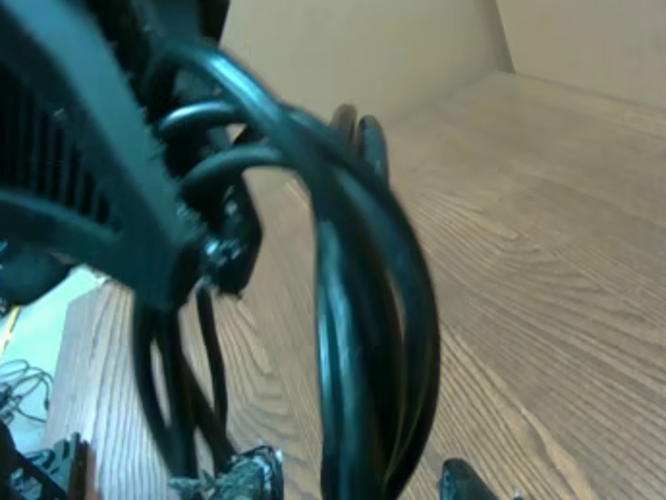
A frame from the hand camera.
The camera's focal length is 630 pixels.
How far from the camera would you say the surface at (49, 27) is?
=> approx. 0.099 m
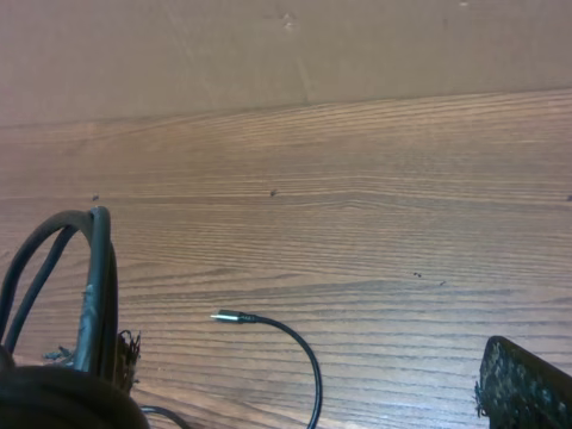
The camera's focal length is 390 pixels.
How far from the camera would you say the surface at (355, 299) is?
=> approx. 0.341 m
